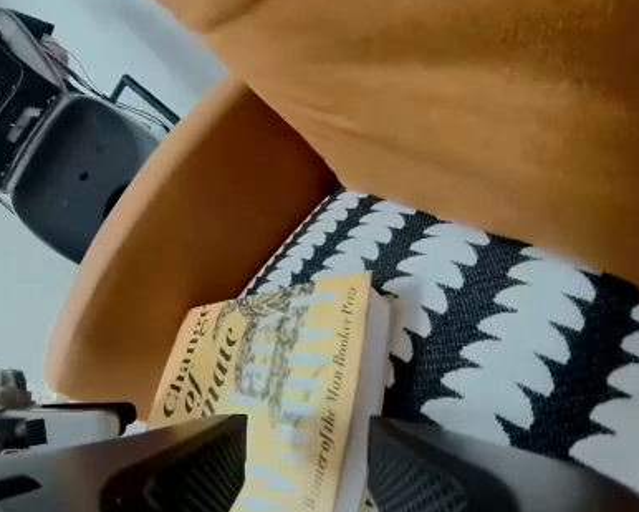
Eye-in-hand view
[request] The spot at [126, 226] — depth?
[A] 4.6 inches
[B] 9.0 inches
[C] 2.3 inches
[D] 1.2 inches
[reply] [B]
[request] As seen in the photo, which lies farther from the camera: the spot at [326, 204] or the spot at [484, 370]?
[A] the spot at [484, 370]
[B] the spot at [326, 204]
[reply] [B]
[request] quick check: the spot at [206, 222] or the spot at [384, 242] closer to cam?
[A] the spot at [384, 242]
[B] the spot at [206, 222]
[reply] [A]
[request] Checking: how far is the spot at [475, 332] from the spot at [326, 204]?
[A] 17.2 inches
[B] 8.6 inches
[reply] [B]
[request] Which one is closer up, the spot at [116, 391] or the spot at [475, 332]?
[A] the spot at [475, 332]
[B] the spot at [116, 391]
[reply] [A]
